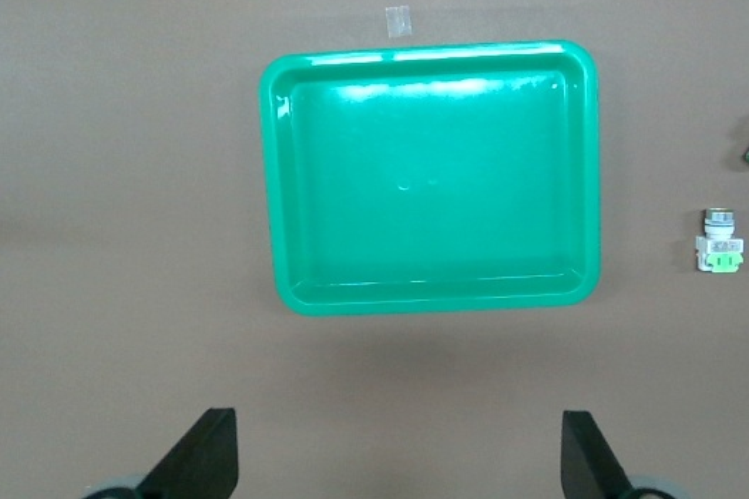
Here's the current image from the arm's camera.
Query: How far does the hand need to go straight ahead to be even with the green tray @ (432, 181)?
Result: ~41.9cm
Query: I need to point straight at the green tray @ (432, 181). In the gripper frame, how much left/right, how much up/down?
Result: Right by 0.6cm and up by 6.0cm
